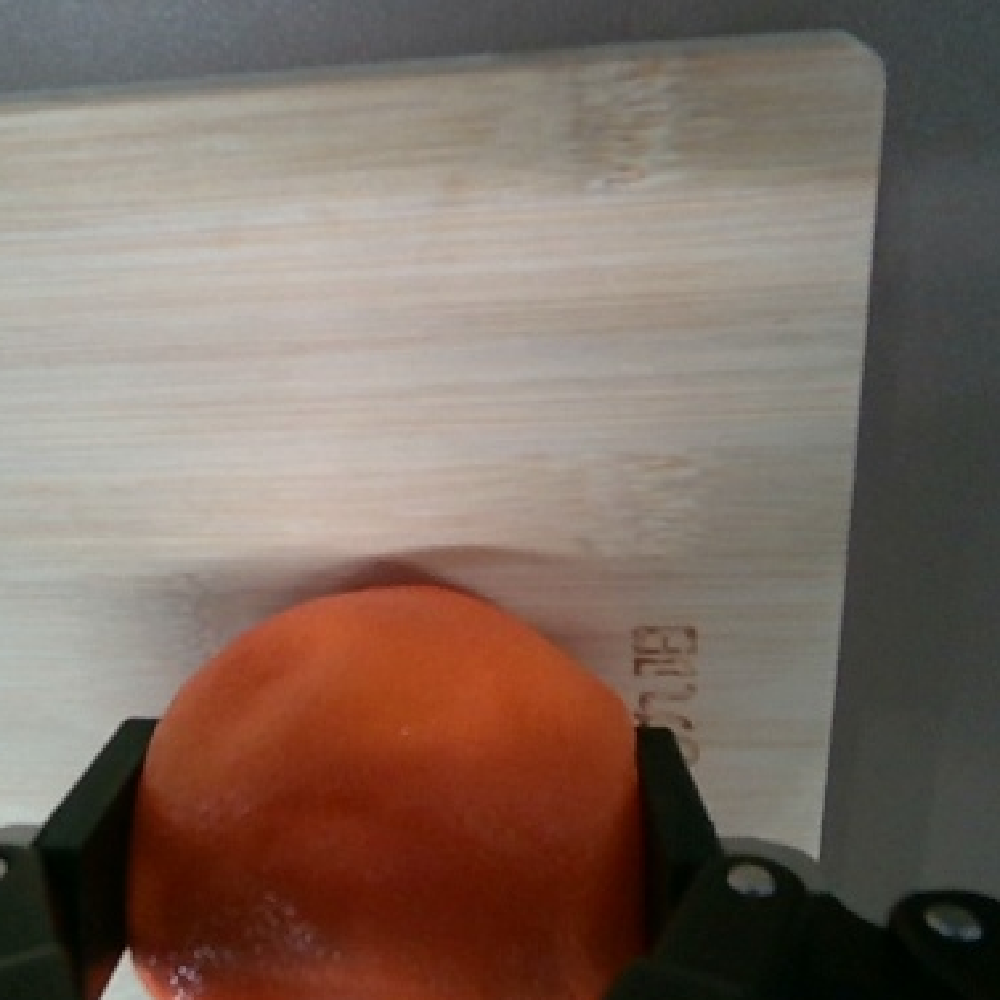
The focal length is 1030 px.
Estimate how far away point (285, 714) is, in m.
0.13
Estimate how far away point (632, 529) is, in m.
0.16
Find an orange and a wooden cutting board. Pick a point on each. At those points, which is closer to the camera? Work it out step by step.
Orange: at (385, 842), depth ≈ 11.8 cm
Wooden cutting board: at (3, 401), depth ≈ 15.6 cm
Depths: 11.8 < 15.6
Closer: orange
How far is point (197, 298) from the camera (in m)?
0.15
